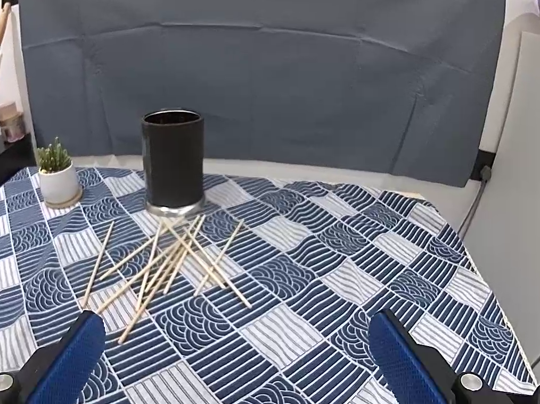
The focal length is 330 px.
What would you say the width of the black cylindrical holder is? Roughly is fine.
10cm
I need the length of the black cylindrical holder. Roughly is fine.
19cm
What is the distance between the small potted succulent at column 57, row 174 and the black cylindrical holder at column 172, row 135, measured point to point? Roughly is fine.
24cm
